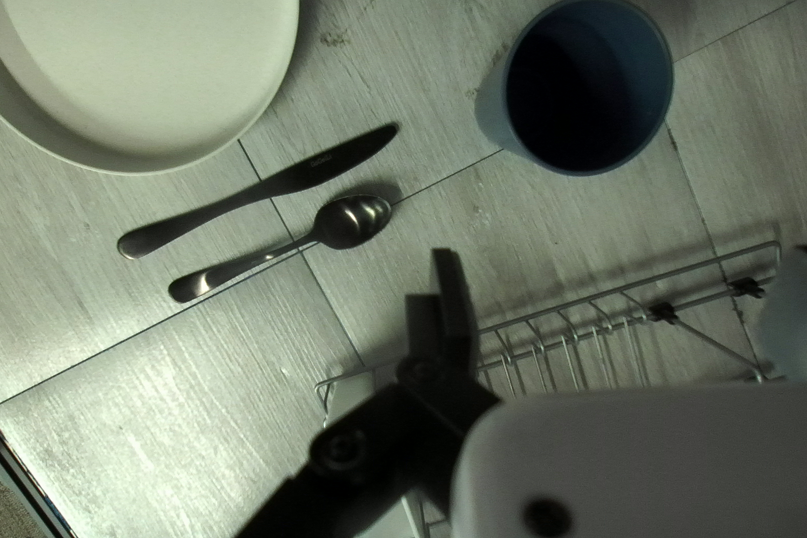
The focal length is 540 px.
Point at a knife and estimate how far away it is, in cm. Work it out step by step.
Pixel: (314, 171)
Edges: (119, 252), (392, 138)
Size in the image = √((392 − 119)² + (252 − 138)²) = 296 px
True size ≈ 23.8 cm
Depth = focal length × true size ÷ size in the image = 540 × 23.8 ÷ 296 = 43.4 cm
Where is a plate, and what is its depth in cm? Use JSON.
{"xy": [131, 82], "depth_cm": 40.7}
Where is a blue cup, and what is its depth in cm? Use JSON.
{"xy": [573, 97], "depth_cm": 38.7}
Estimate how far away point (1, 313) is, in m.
0.443
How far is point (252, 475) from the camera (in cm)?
47.9
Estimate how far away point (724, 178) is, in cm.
43.5
